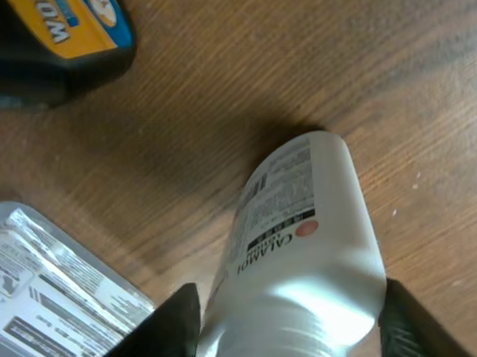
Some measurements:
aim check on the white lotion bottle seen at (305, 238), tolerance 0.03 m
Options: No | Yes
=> Yes
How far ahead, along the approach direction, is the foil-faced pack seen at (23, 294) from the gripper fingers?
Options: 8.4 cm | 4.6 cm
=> 4.6 cm
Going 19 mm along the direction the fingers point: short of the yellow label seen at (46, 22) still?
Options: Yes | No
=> Yes
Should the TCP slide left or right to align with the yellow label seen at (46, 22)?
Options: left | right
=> left
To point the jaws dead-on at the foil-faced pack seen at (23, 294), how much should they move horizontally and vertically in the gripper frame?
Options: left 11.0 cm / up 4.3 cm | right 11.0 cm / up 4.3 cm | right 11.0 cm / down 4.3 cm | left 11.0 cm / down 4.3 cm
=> left 11.0 cm / down 4.3 cm
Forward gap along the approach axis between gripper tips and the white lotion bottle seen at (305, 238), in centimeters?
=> 0.7 cm
